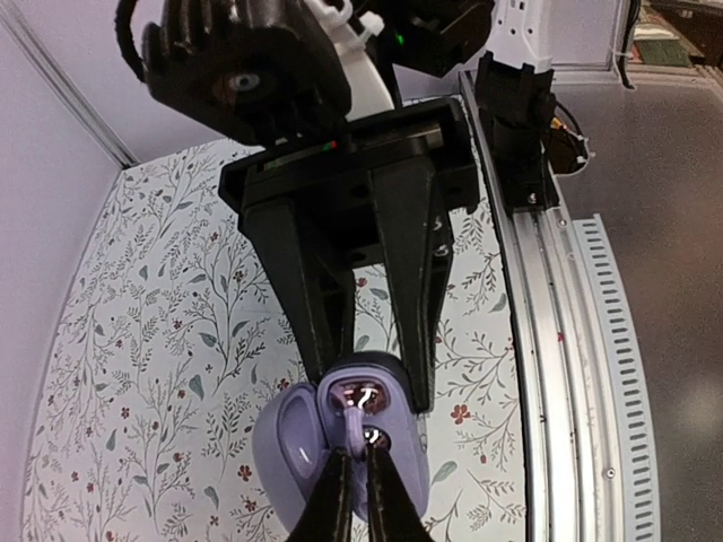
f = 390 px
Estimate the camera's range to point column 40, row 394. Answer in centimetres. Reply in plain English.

The distance from the camera to point column 40, row 394 is 47.0 cm.

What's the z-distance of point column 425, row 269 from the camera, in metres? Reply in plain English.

Measured from the camera, point column 425, row 269 is 0.119 m away.

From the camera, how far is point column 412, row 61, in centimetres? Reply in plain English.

The camera sees point column 412, row 61 at a depth of 20.4 cm.

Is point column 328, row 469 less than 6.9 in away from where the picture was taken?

Yes.

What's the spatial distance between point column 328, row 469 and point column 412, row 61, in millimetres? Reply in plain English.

The straight-line distance between point column 328, row 469 and point column 412, row 61 is 212 mm.

